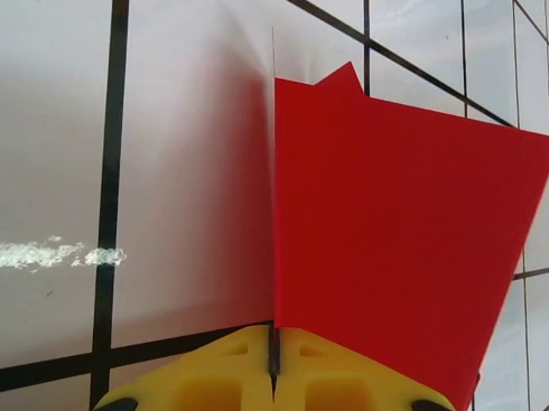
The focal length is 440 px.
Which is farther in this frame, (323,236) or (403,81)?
(403,81)

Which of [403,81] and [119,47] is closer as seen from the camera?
[119,47]

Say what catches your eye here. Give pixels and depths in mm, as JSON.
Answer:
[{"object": "paper plane", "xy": [393, 242], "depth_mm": 101}]

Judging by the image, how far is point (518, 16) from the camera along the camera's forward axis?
1.068 feet

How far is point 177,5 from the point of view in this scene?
10.5 centimetres

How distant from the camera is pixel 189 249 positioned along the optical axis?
0.106m

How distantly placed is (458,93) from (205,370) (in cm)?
21.2

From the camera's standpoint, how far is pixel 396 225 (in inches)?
3.97

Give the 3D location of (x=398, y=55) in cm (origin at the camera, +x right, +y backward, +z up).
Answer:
(5.2, -18.6, 6.4)

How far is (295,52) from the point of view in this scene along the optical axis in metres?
0.137

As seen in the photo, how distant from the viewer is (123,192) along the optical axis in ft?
0.309

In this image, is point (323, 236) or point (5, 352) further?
point (323, 236)

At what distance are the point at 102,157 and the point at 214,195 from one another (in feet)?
0.100

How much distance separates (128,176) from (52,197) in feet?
0.054

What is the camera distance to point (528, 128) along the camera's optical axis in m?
0.329

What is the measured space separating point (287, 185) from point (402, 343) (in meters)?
0.045

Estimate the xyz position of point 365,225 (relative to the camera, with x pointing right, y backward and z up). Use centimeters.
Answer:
(2.1, -10.2, -0.5)

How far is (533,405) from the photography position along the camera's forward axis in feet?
1.013
